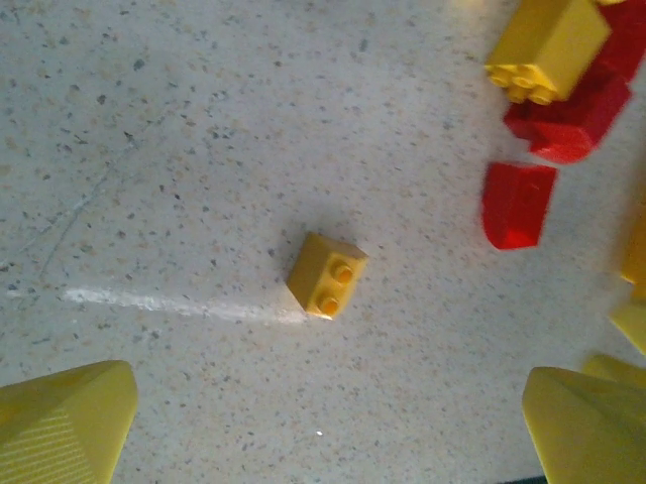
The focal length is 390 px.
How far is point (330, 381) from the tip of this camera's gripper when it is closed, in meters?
0.16

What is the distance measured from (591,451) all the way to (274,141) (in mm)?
151

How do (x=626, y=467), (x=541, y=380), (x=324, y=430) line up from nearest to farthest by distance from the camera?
(x=626, y=467) < (x=541, y=380) < (x=324, y=430)

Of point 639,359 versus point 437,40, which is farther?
point 639,359

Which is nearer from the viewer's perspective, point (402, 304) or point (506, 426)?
point (402, 304)

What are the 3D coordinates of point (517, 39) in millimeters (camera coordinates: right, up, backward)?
(96, 99, -191)

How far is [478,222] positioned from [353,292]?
0.301 ft

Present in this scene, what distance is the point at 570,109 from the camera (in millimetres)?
191

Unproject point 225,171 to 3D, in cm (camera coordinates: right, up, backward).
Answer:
(-4.3, 3.0, -17.2)

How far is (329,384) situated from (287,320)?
0.06 m

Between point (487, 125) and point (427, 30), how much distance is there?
0.07 meters

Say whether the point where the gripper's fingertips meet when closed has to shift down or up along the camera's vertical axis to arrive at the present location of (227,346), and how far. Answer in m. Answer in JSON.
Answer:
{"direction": "down", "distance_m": 0.020}

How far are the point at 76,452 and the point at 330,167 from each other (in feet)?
0.49

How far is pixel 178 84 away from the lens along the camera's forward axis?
0.15 meters

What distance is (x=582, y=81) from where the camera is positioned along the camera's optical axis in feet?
0.63

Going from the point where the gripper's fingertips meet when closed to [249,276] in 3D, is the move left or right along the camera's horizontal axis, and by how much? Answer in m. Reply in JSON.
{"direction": "left", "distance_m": 0.037}

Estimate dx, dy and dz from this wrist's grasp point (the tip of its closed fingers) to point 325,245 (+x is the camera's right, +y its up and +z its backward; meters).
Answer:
(0.000, 0.032, -0.090)

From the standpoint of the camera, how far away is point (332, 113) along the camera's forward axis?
0.596 ft

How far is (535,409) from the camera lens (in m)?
0.09

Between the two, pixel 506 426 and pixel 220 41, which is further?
pixel 506 426

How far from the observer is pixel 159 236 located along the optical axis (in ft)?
0.56

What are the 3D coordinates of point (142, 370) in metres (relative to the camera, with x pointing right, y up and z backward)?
(-0.087, -0.063, -0.189)

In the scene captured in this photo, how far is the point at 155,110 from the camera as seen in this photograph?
153 mm

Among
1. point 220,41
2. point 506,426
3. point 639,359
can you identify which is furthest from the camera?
point 639,359

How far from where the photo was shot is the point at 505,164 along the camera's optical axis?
219 millimetres

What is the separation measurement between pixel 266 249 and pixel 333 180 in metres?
0.05

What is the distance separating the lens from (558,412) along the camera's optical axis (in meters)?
0.08
